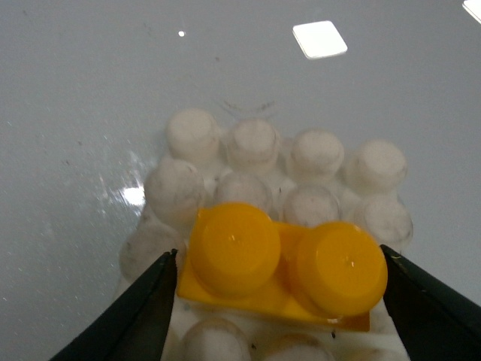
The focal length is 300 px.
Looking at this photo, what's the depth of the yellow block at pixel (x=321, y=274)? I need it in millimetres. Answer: 78 mm
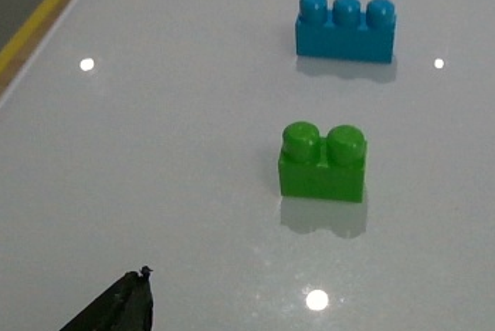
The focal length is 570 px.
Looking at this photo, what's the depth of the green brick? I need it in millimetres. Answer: 422 mm
